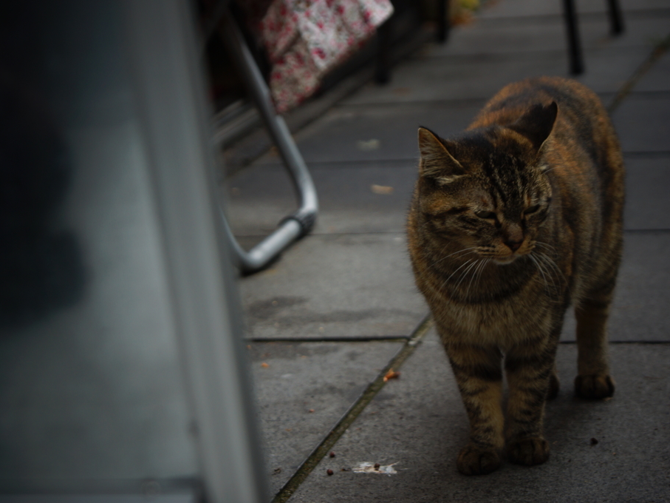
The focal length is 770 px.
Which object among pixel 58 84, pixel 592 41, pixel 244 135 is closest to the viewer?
pixel 58 84

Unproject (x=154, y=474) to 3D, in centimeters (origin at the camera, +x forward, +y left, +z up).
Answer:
(135, 32, -39)

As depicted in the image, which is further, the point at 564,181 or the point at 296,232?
the point at 296,232

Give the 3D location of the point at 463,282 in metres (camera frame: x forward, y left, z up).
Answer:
(2.55, -0.42, -0.10)

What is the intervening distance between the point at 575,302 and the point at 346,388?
97 centimetres

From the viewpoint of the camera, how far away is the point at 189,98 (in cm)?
120

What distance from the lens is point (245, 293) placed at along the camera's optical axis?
4.19 m

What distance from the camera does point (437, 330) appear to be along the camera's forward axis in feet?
8.78

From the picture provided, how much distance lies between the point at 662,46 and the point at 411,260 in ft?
21.3

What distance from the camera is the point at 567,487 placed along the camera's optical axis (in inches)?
94.7

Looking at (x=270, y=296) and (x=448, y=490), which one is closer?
(x=448, y=490)

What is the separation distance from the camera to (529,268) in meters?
2.50

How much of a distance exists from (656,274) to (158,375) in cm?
320

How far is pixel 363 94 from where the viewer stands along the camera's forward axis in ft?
25.4

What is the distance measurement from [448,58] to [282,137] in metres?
4.48

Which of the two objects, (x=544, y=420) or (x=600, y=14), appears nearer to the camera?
(x=544, y=420)

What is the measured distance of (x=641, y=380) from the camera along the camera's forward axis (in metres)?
3.01

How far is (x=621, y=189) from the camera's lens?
314 centimetres

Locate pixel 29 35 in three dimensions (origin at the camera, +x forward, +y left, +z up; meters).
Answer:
(1.23, 0.49, 0.34)

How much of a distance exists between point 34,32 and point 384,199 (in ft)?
13.3

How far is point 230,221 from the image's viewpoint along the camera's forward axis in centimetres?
498

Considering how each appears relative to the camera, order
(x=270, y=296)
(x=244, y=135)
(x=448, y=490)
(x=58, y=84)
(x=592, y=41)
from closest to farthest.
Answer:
(x=58, y=84), (x=448, y=490), (x=270, y=296), (x=244, y=135), (x=592, y=41)

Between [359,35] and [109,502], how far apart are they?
3.68 m
